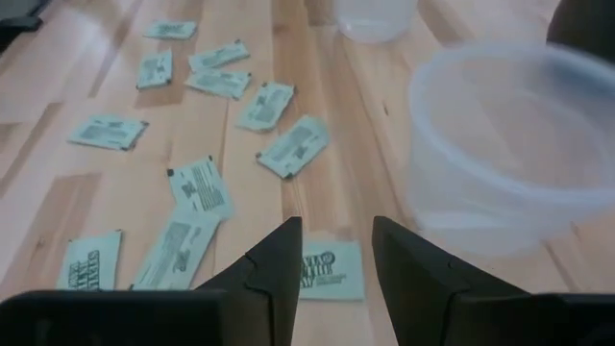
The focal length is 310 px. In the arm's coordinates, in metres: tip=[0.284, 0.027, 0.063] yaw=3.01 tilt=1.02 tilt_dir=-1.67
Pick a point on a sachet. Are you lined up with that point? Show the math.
Sachet: at (327, 269)
Where the gripper would land if lowered straight down: (334, 300)
Gap right in the image ≈ -0.003 m
Gap up in the image ≈ 0.019 m
Image right, in the arm's axes = (cos(yaw), sin(yaw)) = (cos(3.01), sin(3.01)) = (-0.991, 0.131)
Image up, in the arm's axes = (-sin(yaw), cos(yaw)) = (-0.131, -0.991)
Move = gap right * image right + gap up * image up = -0.003 * (-0.991, 0.131) + 0.019 * (-0.131, -0.991) = (0.000, -0.019) m
Target = tip + move = (0.284, 0.027) + (0.000, -0.019) = (0.284, 0.008) m
Length of the move = sqrt(0.000^2 + (-0.019)^2) = 0.019 m
Lined up (within 0.02 m)? 0.019 < 0.02, so yes
